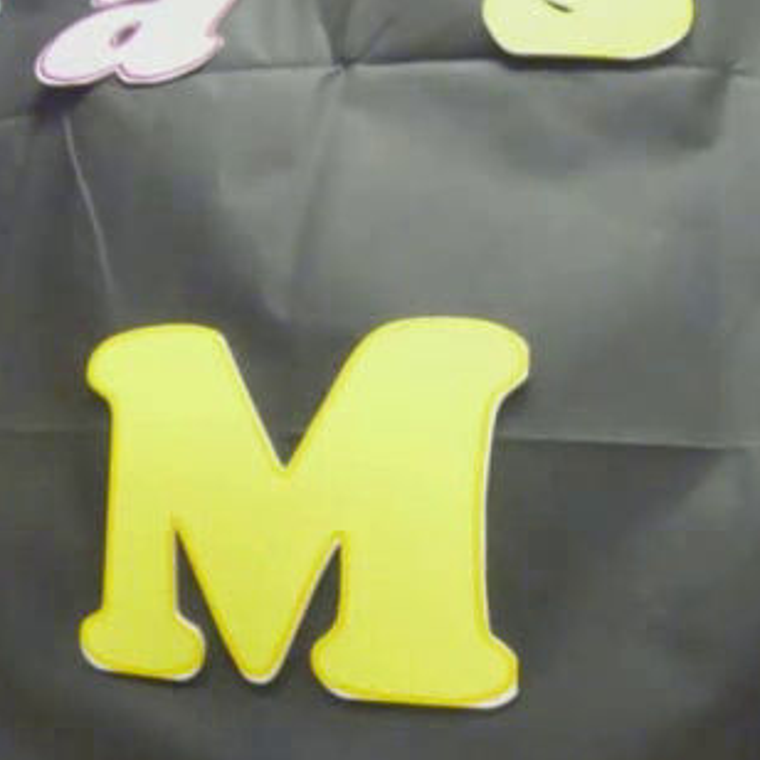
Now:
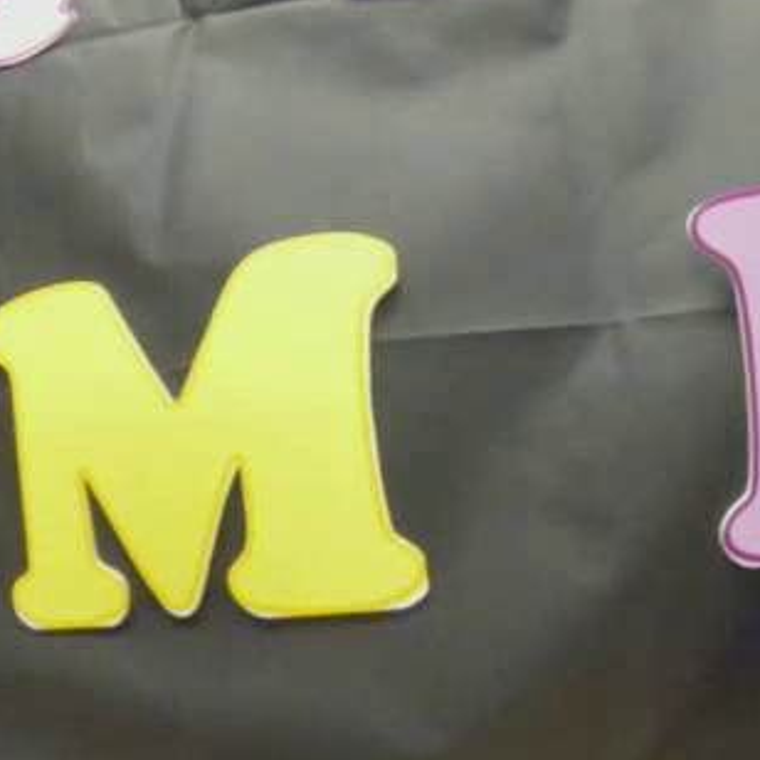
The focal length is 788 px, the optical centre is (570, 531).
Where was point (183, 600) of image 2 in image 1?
[261, 667]
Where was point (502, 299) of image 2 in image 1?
[629, 410]
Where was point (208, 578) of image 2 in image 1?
[291, 649]
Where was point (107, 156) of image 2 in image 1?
[242, 198]
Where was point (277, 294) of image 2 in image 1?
[403, 374]
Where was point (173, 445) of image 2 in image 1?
[275, 511]
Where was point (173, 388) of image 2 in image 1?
[283, 454]
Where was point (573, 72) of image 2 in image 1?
[720, 178]
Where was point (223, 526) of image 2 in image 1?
[314, 601]
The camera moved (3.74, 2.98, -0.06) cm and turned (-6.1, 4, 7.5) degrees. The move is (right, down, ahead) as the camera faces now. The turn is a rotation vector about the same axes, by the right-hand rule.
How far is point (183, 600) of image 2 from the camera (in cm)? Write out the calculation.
Same point in image 1: (261, 667)
Lens distortion: too large to triangulate
Depth by eye ~ 54.6 cm
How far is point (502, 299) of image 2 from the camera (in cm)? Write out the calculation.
Same point in image 1: (629, 410)
Lens distortion: too large to triangulate
Depth by eye ~ 56.1 cm
